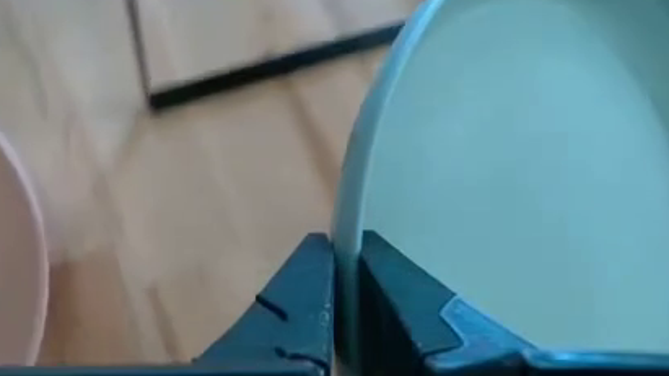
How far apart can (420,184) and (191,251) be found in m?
0.125

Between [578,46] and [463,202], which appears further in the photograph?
[578,46]

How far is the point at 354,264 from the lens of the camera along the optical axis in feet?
0.305

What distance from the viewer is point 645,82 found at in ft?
0.624

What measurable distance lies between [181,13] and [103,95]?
59mm

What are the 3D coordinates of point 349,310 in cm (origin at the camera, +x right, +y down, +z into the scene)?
(0.2, 2.1, 9.3)

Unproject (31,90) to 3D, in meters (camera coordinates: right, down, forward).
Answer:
(-0.138, -0.044, 0.228)

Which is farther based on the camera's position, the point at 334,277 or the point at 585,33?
the point at 585,33

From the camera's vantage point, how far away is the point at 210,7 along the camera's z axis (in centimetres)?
26.5

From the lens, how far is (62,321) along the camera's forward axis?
0.674 ft

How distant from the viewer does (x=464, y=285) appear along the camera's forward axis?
145 millimetres

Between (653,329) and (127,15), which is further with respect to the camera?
(127,15)

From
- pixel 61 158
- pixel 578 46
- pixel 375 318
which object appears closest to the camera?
pixel 375 318

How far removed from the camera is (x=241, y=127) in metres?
0.250

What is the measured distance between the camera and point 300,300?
0.075 metres

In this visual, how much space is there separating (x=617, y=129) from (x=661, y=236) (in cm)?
4.2

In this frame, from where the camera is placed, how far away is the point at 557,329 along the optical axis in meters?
0.160

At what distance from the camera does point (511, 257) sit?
15.8 centimetres

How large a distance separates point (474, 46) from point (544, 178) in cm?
4.8

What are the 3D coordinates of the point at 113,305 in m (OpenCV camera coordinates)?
(-0.091, 0.048, 0.212)

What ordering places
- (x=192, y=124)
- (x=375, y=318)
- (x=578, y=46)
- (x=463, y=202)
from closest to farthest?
(x=375, y=318), (x=463, y=202), (x=578, y=46), (x=192, y=124)

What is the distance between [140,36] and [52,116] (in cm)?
5.8

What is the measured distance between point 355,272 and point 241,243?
0.491ft
